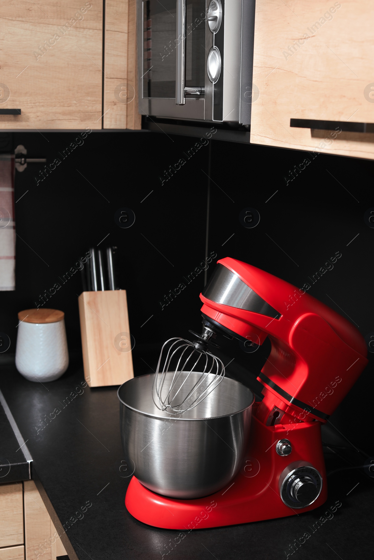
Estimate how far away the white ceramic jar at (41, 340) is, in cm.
152.5
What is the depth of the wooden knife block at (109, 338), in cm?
156.6
